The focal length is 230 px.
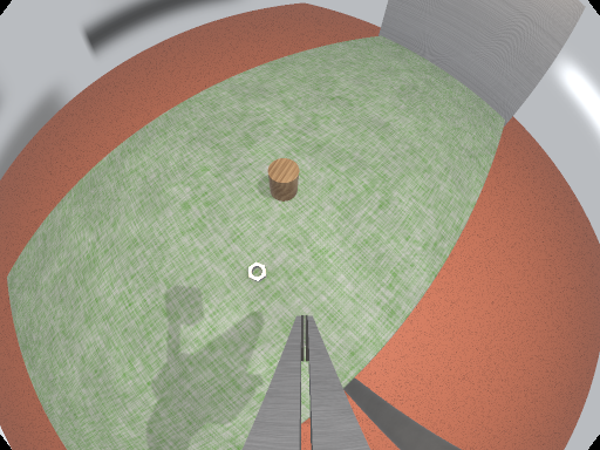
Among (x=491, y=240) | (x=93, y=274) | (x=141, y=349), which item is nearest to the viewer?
(x=141, y=349)

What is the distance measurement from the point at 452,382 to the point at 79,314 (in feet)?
5.571

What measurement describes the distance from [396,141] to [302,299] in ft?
1.017

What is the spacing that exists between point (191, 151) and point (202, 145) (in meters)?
0.020

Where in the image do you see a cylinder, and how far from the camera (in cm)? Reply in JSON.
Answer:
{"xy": [284, 179], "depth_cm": 26.1}

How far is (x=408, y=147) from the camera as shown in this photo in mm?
359

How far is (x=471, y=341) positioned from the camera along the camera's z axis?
104.5 cm

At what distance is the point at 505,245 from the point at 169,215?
2170 mm

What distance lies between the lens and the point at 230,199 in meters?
0.296

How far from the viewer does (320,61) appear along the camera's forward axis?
0.467 metres

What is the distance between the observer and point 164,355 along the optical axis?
0.685ft

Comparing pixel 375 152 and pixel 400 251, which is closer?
pixel 400 251

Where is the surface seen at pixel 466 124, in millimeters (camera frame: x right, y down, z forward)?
(415, -249, 420)

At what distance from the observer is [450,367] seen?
0.984 metres

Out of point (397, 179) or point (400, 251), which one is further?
point (397, 179)

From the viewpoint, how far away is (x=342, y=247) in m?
0.278

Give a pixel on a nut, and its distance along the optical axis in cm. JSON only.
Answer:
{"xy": [257, 266], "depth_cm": 25.5}

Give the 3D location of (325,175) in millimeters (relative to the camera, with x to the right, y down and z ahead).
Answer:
(36, -71, 320)

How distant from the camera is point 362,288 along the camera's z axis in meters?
0.258
